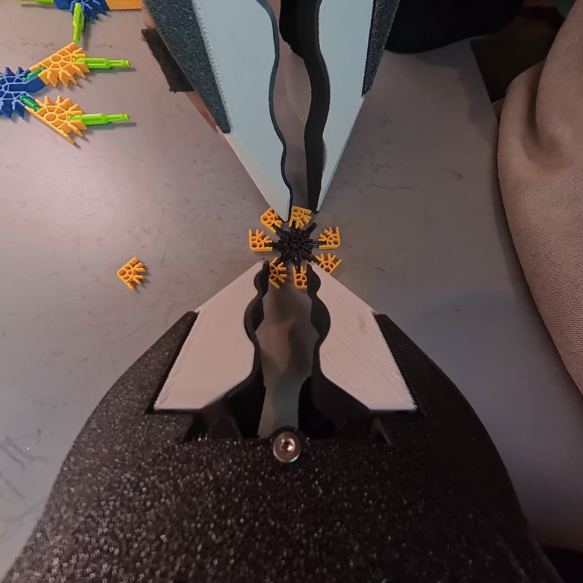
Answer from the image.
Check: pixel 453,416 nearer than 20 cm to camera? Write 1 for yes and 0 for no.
1
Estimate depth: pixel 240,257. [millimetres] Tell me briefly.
The camera sees pixel 240,257 at a depth of 159 mm.
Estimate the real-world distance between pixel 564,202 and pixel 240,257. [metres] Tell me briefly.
The 3D distance between pixel 564,202 and pixel 240,257 comes to 0.207 m.
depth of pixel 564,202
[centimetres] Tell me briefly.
Pixel 564,202 has a depth from the camera of 15.3 cm.
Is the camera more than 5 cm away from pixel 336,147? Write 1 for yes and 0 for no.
1
